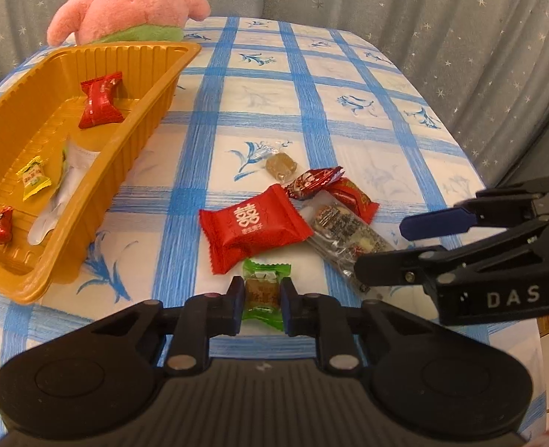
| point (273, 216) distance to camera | 17.6 cm |
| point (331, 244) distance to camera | 17.6 cm |
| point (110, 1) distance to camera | 20.9 cm |
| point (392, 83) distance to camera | 38.5 cm |
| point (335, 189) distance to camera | 20.6 cm |
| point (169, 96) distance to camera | 23.4 cm |
